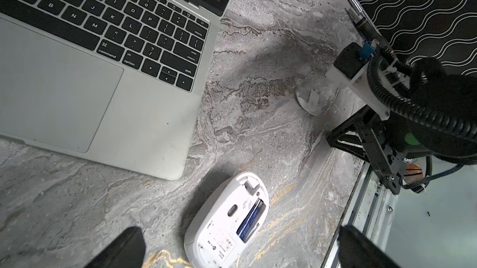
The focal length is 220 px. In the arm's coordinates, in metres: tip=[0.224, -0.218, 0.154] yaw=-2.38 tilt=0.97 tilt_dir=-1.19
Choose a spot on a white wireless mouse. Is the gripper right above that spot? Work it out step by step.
White wireless mouse: at (227, 222)
Spot straight below the gripper: (170, 228)
Gap right in the picture ~ 0.047 m
Gap up in the picture ~ 0.004 m
Picture right, in the arm's axes = (cos(yaw), sin(yaw)) = (cos(-2.38), sin(-2.38)) = (-0.724, -0.690)
Picture up, in the arm's axes = (-sin(yaw), cos(yaw)) = (0.690, -0.724)
Move = gap right * picture right + gap up * picture up = 0.047 * (-0.724, -0.690) + 0.004 * (0.690, -0.724) = (-0.031, -0.035) m
Goal = tip + move = (0.224, -0.218) + (-0.031, -0.035) = (0.193, -0.253) m
Length of the move = sqrt((-0.031)**2 + (-0.035)**2) = 0.047 m
Lined up (within 0.02 m)? 0.047 >= 0.02, so no
